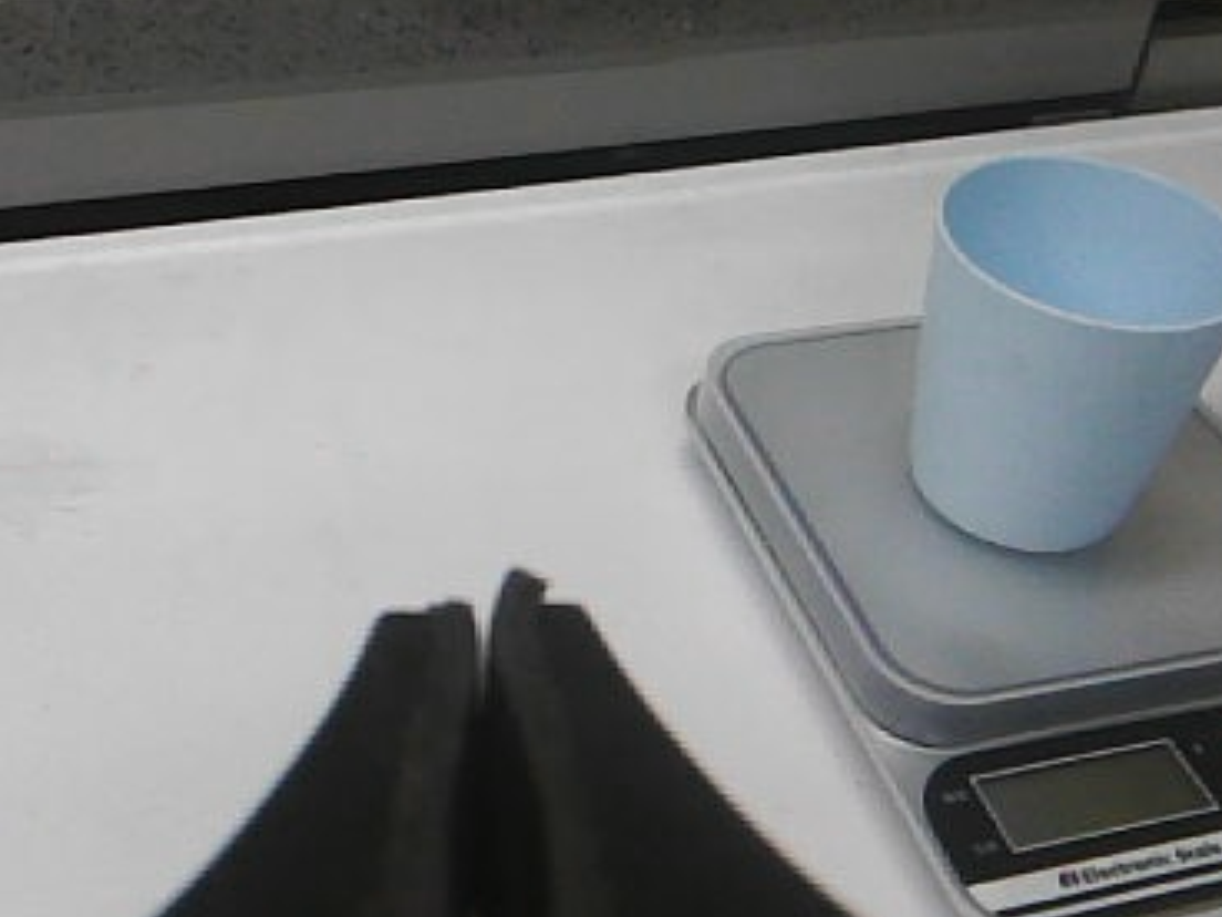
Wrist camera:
In the real scene, the cup at pixel 1090,287 and the scale at pixel 1150,735 are separated by 113 mm, point to point.
In reality, the cup at pixel 1090,287 is 67 mm wide.
From the lens, the cup at pixel 1090,287 is about 428 mm away.
